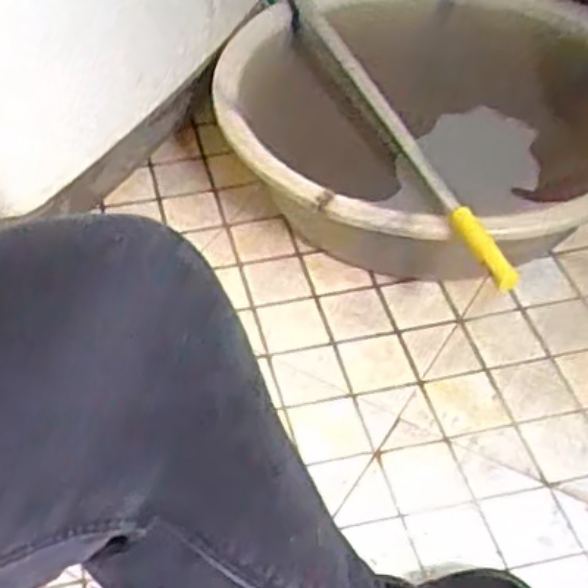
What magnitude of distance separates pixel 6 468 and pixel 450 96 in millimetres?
1059

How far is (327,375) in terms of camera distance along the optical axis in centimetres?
86.1

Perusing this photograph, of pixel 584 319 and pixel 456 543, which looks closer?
pixel 456 543

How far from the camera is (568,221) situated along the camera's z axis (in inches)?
32.89

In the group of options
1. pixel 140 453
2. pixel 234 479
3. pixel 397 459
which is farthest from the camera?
pixel 397 459

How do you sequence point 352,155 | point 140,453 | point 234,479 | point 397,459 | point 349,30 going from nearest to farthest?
point 140,453
point 234,479
point 397,459
point 352,155
point 349,30

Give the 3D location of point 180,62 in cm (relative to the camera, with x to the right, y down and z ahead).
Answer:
(-12.0, -24.1, 90.8)

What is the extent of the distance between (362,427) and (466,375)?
0.411 feet

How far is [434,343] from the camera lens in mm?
899

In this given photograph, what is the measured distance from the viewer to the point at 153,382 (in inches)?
11.27

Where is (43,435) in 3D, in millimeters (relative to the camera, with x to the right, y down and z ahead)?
(-82, 47, 275)

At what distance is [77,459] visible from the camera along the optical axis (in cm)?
28.1

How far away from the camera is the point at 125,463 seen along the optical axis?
292mm

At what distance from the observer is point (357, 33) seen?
115.9 cm

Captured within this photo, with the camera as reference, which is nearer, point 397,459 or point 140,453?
point 140,453

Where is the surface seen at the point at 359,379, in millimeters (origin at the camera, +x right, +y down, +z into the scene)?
(65, 86, 852)

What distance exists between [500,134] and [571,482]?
0.413 metres

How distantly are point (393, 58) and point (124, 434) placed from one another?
100.6cm

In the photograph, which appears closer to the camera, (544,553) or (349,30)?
(544,553)

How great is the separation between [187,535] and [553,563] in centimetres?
49.5

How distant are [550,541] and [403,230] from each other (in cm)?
30.8

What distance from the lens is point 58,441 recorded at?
0.277 meters

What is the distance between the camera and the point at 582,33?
1107 mm
